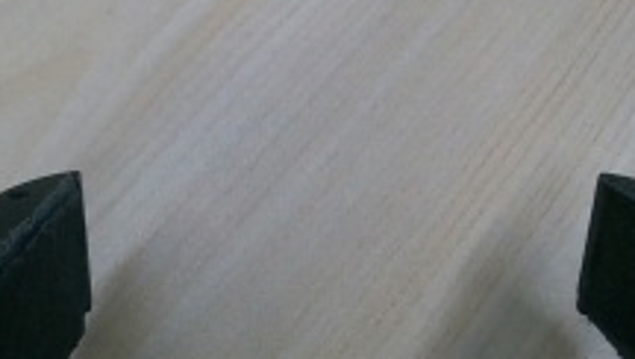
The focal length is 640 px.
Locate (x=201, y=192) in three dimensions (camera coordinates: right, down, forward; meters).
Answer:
(-0.021, 0.002, 0.116)

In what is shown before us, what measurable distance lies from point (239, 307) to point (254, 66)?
49 millimetres

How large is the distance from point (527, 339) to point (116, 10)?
0.334ft

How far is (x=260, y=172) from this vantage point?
4.66 inches

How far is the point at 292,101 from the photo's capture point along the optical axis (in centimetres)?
12.5

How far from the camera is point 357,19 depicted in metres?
0.134

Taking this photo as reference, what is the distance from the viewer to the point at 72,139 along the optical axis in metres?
0.118

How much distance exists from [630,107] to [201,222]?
0.284 feet

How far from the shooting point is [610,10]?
138 millimetres

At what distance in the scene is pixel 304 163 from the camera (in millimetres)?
120

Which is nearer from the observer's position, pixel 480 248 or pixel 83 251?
pixel 83 251

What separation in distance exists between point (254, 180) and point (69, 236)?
0.041 m

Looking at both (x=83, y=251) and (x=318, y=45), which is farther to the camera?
(x=318, y=45)

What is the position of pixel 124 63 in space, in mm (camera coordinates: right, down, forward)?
(-39, -23, 126)

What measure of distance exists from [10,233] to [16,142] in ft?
0.172

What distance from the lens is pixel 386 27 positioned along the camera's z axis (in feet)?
0.437

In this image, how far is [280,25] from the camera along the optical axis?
0.132m

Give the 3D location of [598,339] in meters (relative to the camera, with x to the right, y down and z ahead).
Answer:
(0.047, 0.027, 0.110)

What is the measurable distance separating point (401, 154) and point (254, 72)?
3.3 cm

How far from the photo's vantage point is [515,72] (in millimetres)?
131
